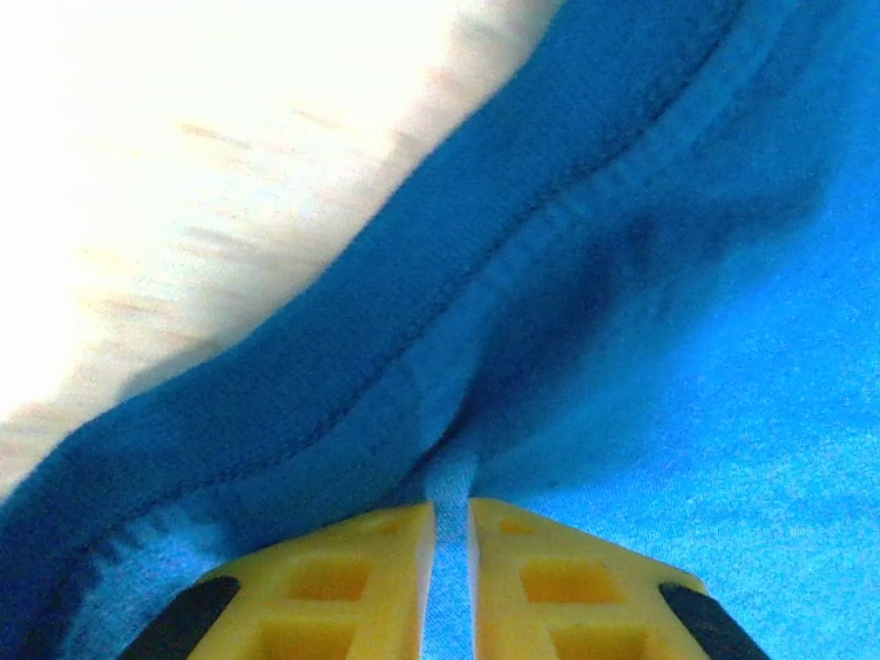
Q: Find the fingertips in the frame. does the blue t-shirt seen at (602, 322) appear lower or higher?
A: higher
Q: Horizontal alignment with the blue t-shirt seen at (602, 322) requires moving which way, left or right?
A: right
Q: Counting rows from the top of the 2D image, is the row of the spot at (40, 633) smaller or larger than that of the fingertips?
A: larger
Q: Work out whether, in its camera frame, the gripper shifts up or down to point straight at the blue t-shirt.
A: up
